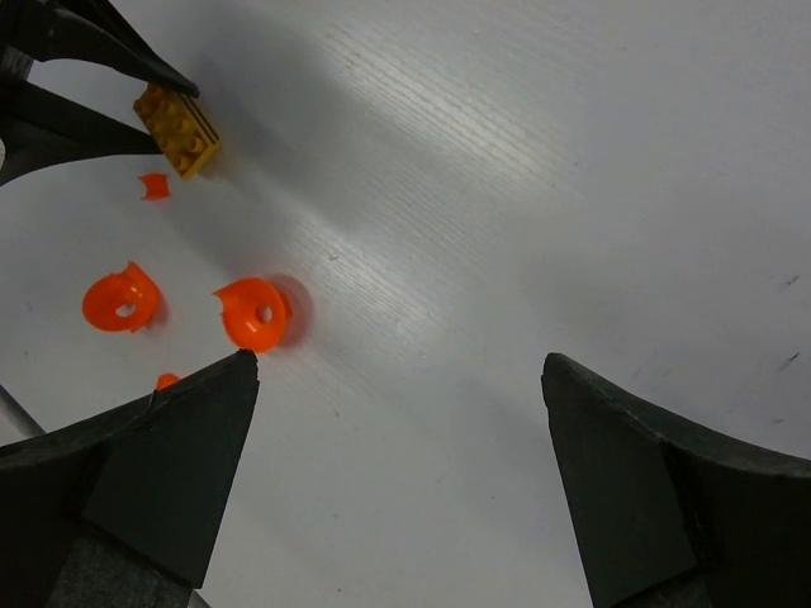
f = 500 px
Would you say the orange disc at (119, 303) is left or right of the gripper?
Left.
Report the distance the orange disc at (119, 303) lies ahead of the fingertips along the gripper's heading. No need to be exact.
0.15 m.
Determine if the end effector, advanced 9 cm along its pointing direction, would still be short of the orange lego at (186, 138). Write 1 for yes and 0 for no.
1
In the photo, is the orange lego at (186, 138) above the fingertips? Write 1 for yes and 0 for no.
1.
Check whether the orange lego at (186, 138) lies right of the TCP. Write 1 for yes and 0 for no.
0
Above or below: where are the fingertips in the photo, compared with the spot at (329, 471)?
Above.
